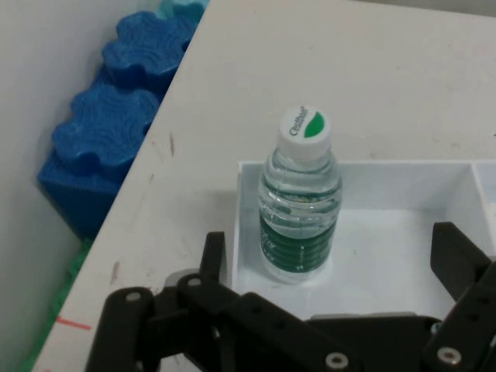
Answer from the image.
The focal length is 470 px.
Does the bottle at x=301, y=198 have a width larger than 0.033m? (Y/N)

Y

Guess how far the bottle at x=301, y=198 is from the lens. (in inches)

around 11.9in

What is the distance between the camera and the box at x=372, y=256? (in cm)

around 42.6cm

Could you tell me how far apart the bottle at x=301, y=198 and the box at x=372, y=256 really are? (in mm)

around 157mm

